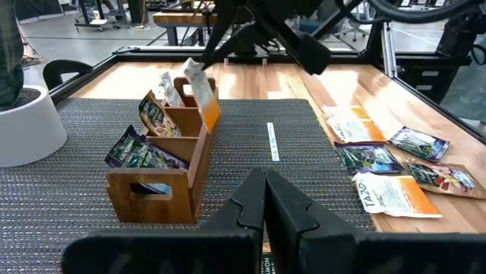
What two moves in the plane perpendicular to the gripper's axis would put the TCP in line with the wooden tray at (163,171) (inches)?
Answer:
Left: 3.3 inches / down: 1.8 inches
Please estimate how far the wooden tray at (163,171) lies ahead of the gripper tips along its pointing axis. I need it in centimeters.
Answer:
10.0 centimeters
